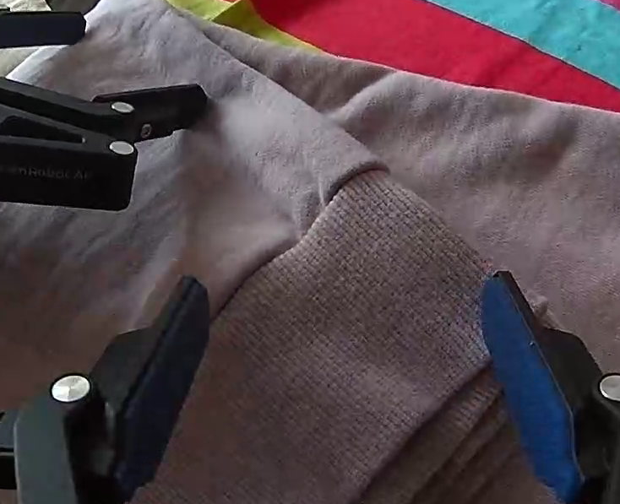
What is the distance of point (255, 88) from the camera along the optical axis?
195 millimetres

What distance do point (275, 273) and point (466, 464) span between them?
0.07 m

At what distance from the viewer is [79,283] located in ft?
0.58

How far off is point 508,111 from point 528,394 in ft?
0.40

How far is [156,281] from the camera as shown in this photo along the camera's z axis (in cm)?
17.0

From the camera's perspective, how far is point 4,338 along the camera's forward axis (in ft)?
0.55

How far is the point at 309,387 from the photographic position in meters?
0.13

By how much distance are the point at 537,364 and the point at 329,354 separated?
59 mm

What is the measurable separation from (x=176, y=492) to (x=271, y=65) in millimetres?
173

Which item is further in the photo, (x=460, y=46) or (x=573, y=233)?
(x=460, y=46)

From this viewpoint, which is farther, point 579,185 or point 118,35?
point 118,35

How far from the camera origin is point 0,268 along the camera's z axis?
185mm

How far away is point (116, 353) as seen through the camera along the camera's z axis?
0.09m

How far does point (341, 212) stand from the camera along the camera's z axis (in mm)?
146

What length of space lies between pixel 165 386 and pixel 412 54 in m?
0.20

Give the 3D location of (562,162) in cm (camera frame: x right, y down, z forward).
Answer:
(8.8, -2.9, 16.5)

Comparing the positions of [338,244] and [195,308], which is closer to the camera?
[195,308]

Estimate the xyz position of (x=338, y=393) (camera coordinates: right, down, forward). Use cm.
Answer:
(0.7, 3.6, 12.9)

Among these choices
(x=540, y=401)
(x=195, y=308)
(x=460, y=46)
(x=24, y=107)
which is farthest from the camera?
(x=460, y=46)

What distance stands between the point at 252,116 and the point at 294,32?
10.3 cm

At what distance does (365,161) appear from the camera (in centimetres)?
15.1

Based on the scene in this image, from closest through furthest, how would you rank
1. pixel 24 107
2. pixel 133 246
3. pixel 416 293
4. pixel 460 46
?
pixel 416 293 → pixel 24 107 → pixel 133 246 → pixel 460 46

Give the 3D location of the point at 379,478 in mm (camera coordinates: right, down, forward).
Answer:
(16, 57, 121)
